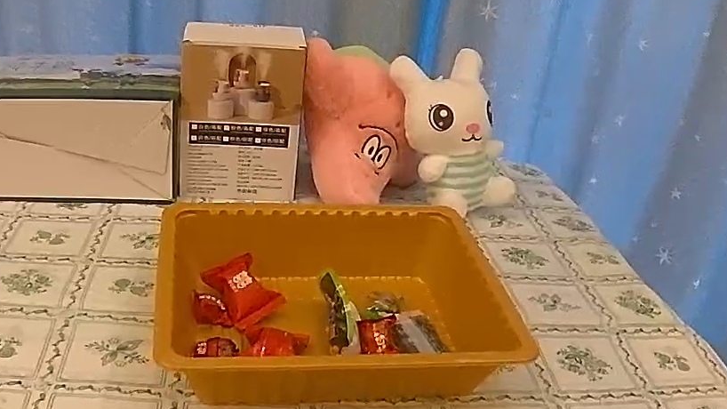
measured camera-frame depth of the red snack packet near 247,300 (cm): 54.6
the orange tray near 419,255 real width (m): 0.271
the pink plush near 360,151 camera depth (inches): 28.4
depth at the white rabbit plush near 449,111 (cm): 69.2
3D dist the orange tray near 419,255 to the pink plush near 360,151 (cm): 16.6
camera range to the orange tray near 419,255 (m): 0.618
